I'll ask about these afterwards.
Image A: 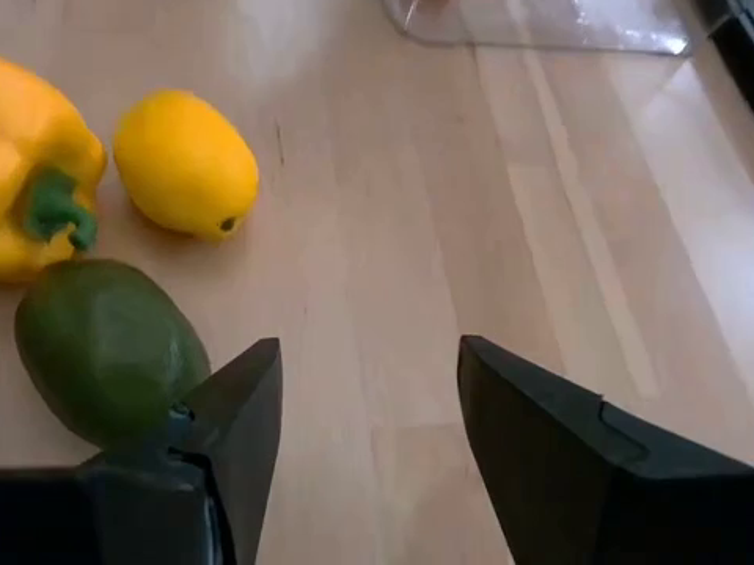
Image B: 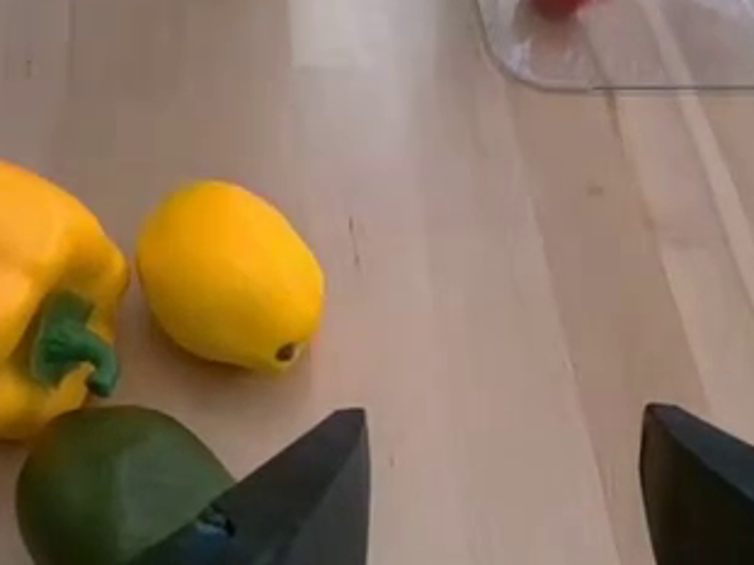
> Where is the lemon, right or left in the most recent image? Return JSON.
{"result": "left"}
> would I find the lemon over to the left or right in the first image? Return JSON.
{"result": "left"}
